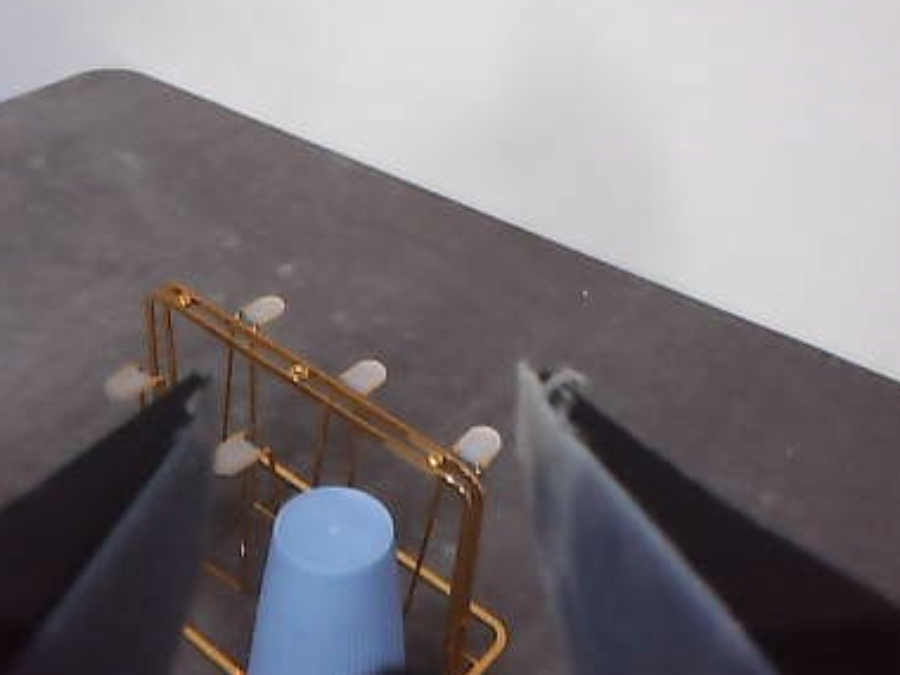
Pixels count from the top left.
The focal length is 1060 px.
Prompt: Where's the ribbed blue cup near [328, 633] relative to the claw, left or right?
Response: left

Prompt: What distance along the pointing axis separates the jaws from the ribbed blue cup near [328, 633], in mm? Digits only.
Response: 257

